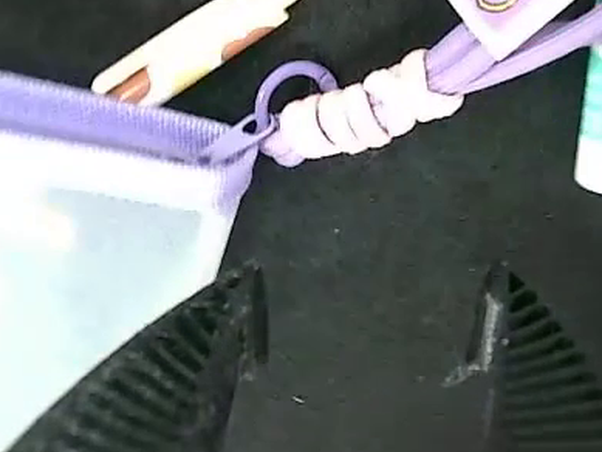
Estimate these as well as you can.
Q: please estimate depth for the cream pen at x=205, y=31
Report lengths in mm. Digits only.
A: 172
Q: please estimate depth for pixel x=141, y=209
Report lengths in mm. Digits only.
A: 203
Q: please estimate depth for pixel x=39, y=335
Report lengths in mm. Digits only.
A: 224
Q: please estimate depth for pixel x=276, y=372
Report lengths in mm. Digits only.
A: 227
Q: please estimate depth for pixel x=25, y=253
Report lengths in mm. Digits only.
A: 212
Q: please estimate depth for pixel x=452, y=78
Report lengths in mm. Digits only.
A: 158
